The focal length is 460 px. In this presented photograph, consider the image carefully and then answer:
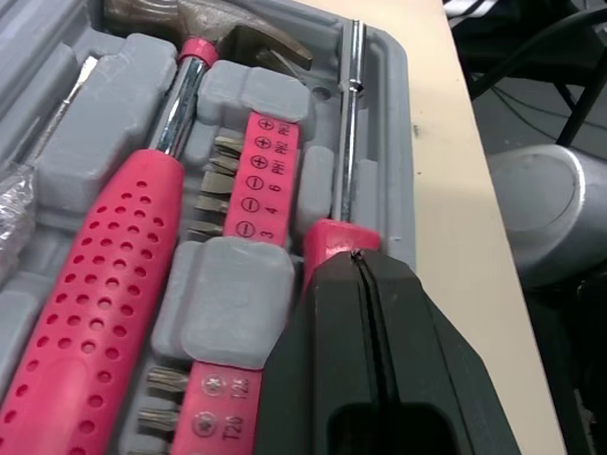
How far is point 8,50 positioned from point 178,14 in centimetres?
5.7

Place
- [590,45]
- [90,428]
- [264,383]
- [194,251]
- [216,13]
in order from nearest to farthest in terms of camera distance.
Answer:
[264,383]
[90,428]
[194,251]
[216,13]
[590,45]

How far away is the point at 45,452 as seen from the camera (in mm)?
82

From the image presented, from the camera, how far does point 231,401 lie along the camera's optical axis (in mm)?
95

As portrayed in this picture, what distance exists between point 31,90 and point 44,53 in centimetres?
1.5

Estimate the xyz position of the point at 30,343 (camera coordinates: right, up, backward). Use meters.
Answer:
(-0.054, -0.023, -0.092)

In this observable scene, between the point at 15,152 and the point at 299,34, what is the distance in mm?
108

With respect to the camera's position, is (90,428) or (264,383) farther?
(90,428)

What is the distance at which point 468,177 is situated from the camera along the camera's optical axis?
177mm

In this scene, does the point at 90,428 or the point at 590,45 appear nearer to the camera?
the point at 90,428

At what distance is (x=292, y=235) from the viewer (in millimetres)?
128

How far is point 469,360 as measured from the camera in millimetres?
63

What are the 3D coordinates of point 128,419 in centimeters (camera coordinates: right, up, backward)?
(-3.6, -3.9, -9.3)

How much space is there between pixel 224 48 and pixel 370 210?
0.08 metres

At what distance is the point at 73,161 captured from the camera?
118 mm

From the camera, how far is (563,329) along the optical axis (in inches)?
10.23

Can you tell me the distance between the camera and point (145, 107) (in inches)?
5.35

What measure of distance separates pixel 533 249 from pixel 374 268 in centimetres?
21.7

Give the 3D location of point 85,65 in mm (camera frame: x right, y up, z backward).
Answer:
(-68, 50, -143)

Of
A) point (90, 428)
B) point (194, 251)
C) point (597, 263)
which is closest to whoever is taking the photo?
point (90, 428)

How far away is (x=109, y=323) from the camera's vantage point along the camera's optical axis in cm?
9.6

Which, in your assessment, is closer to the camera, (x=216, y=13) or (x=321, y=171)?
(x=321, y=171)

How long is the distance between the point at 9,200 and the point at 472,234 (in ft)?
0.46
